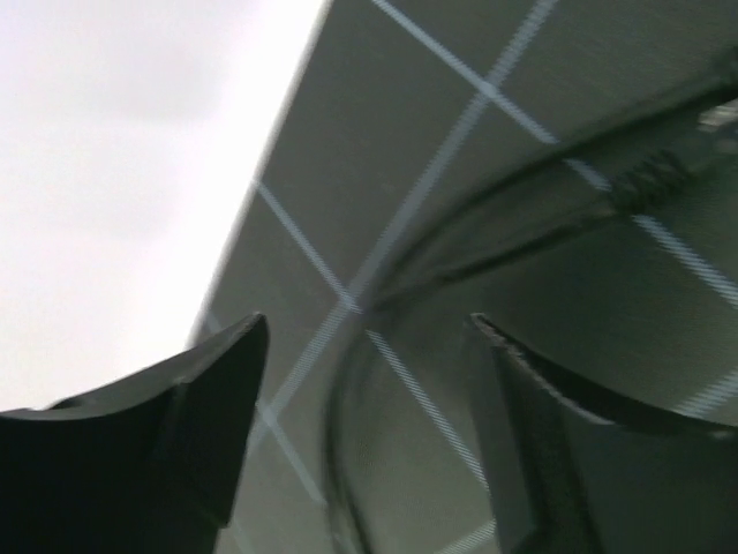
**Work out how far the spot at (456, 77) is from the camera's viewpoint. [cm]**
Around 15.6 centimeters

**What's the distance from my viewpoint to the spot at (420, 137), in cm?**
Around 16.9 centimeters

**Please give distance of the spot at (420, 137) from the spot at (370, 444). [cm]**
Around 13.7 centimeters

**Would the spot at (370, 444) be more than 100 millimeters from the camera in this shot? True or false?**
True

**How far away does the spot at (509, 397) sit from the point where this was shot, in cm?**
Around 10.8 centimeters

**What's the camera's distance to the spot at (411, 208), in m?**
Around 0.176 meters

